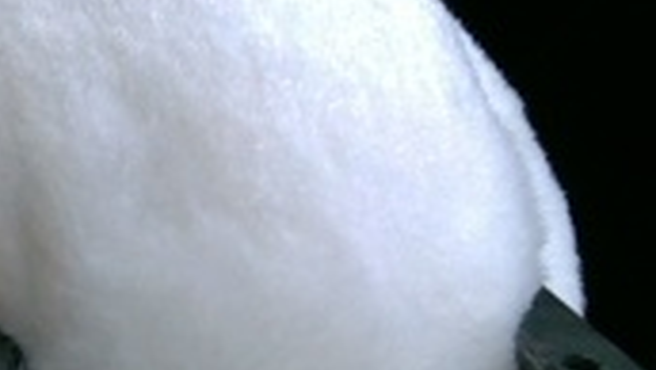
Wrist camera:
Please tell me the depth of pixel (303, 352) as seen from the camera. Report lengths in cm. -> 7.7
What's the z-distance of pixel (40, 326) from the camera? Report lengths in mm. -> 76
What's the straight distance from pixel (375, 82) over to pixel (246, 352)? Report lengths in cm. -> 3.1
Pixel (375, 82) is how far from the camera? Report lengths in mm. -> 87
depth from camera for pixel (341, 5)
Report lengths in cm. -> 8.9
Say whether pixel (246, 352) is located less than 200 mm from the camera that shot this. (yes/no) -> yes
